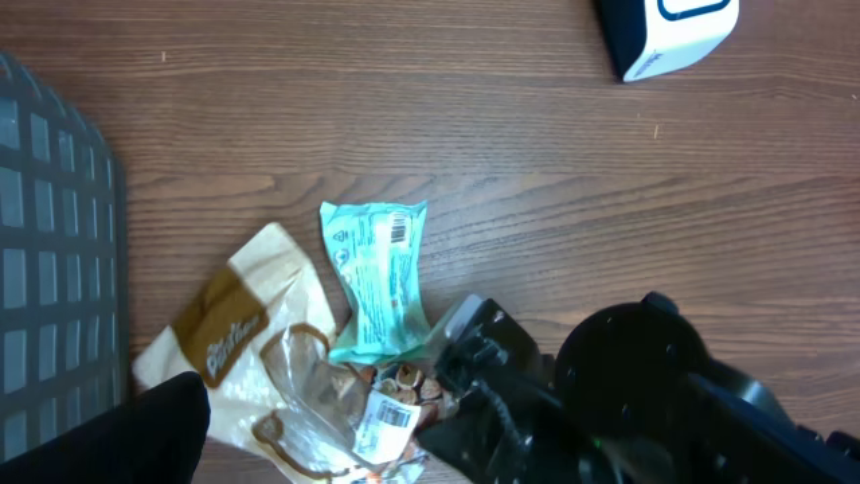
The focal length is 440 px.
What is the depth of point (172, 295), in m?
0.333
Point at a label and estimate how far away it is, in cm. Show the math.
Pixel: (390, 421)
Edge pixels: (362, 422), (407, 439)
Apparent span = sqrt((407 - 362)**2 + (439 - 422)**2) = 48 px
Physical span ~ 3.4 cm
Depth = focal length * physical span / apparent span = 440 * 3.4 / 48 = 31.2 cm
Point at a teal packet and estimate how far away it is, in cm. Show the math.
Pixel: (371, 233)
Edge pixels: (372, 203), (377, 363)
Apparent span = sqrt((377 - 372)**2 + (363 - 203)**2) = 160 px
Physical span ~ 12.5 cm
Depth = focal length * physical span / apparent span = 440 * 12.5 / 160 = 34.4 cm
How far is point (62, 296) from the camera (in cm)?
24.1
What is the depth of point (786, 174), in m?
0.429
